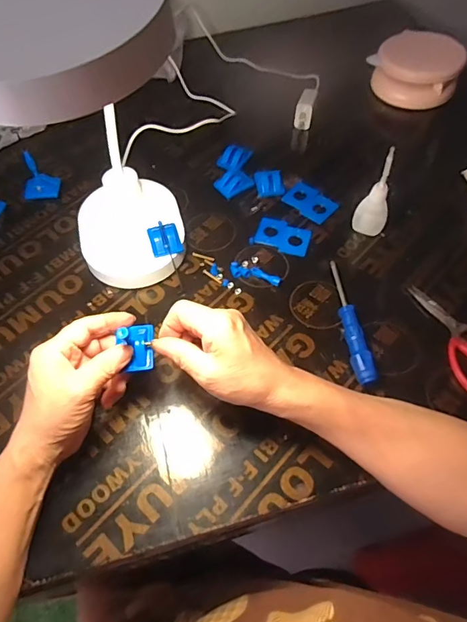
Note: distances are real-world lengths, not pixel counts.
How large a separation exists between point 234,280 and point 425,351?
0.695 ft

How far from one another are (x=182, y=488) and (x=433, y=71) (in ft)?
2.151

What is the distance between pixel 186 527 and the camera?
345 millimetres

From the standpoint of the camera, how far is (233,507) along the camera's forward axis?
356 millimetres

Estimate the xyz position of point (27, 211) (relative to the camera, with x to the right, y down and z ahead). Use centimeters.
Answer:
(-26.8, -12.8, 55.5)

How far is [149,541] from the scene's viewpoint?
0.337 m

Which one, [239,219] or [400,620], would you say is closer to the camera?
[400,620]

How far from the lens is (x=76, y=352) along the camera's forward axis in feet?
1.182

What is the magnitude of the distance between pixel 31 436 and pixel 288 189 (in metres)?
0.425

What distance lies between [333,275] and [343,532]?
2.772 feet

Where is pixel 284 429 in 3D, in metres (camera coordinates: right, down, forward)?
(0.047, 0.111, 0.392)

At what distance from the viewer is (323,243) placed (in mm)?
522

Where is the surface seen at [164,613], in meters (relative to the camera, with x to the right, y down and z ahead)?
(-0.075, 0.327, 0.436)

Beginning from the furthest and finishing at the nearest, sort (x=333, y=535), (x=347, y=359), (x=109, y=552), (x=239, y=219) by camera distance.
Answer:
(x=333, y=535) → (x=239, y=219) → (x=347, y=359) → (x=109, y=552)

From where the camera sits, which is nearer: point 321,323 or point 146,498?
point 146,498

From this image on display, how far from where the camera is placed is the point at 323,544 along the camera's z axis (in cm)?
107.3

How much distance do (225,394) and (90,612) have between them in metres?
0.307

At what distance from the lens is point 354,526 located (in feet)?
3.441

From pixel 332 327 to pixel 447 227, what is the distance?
0.204 meters

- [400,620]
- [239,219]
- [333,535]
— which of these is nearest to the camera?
[400,620]

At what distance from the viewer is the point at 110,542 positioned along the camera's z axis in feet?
1.101

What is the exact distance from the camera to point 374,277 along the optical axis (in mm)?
493

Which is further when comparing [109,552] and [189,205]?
[189,205]
